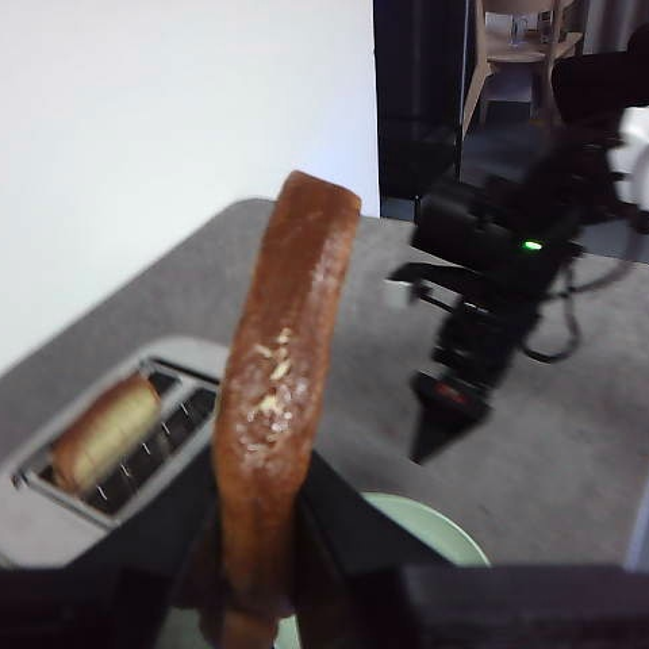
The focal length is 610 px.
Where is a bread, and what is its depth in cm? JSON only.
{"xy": [269, 402], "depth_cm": 9.3}
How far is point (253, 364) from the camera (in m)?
0.09
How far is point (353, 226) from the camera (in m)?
0.11
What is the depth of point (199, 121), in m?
1.14
